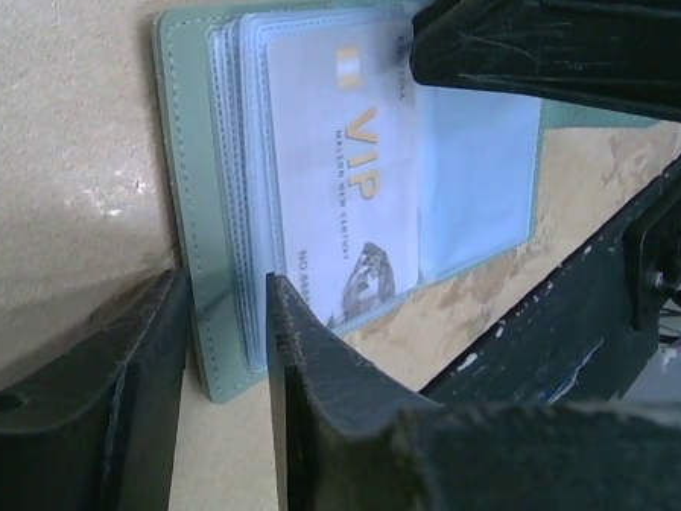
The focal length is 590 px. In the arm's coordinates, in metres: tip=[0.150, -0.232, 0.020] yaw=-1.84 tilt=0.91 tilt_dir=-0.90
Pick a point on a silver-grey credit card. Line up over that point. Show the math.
Silver-grey credit card: pixel (345, 175)
Going straight down, the gripper lands at: (214, 281)
Gap right in the image: about 0.039 m
Gap up in the image: about 0.025 m
Image right, in the arm's axes = (cos(yaw), sin(yaw)) = (cos(-1.84), sin(-1.84)) = (-0.266, -0.964)
Image up, in the arm's axes = (-sin(yaw), cos(yaw)) = (0.964, -0.266)
Move = gap right * image right + gap up * image up = 0.039 * (-0.266, -0.964) + 0.025 * (0.964, -0.266) = (0.014, -0.044) m
Goal = tip + move = (0.150, -0.232) + (0.014, -0.044) = (0.164, -0.276) m
Distance to move = sqrt(0.014^2 + (-0.044)^2) = 0.046 m
Lined up before moving (within 0.02 m)? 0.046 >= 0.02, so no
